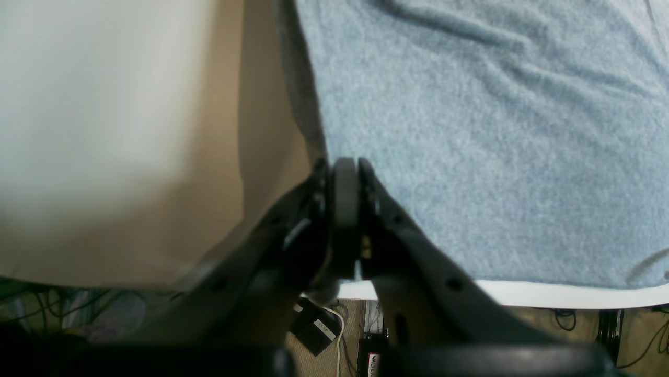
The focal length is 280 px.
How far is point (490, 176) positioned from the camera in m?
0.190

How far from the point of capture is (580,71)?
212 millimetres

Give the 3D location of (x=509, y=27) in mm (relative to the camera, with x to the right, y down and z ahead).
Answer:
(121, -116, 200)

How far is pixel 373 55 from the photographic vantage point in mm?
169

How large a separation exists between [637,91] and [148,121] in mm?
347

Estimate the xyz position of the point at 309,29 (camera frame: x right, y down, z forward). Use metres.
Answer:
(-0.017, -0.091, 0.159)

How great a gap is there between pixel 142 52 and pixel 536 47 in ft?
0.859

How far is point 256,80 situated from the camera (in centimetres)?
17.0

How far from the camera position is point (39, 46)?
0.153m

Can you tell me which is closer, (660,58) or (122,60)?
(122,60)

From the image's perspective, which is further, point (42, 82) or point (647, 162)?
point (647, 162)

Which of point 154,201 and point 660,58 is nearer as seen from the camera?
point 154,201

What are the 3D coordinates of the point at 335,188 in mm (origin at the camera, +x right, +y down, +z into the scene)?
(-2, -1, 101)

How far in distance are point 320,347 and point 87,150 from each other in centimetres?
81.5

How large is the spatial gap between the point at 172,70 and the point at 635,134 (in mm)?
329

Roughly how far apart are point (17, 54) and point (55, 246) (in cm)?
10.8

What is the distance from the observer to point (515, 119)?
0.635 feet

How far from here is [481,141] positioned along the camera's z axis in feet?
0.606

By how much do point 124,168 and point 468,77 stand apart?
0.213m

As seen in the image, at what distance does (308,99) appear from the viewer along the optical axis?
0.160 metres

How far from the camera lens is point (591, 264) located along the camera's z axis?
0.679ft
